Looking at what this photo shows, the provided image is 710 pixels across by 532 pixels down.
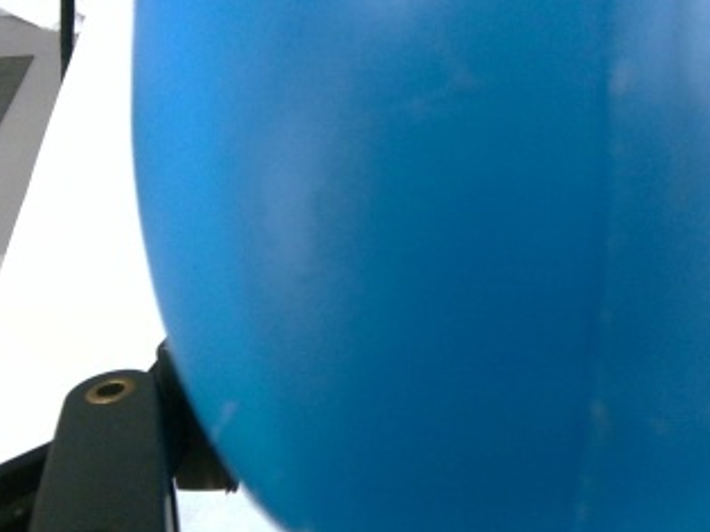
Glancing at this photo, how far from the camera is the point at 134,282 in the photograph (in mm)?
213

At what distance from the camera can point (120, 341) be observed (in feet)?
0.643

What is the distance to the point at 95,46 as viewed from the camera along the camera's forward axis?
32.7cm

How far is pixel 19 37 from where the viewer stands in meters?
1.614

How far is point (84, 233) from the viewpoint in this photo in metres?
0.230

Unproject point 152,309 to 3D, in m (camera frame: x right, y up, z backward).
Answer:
(-0.083, -0.018, -0.205)

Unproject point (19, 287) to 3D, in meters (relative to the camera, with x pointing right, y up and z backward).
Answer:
(-0.144, -0.009, -0.213)

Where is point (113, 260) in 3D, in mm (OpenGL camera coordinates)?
(-107, 2, -220)

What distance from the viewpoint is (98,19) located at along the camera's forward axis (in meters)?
0.347

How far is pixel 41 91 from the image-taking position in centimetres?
143.2

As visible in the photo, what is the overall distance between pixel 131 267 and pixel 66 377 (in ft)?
0.173

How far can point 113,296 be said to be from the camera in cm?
20.9

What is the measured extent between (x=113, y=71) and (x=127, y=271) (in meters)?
0.165

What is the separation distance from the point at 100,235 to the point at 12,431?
0.296 ft

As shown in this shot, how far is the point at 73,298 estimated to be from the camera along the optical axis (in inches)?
8.23
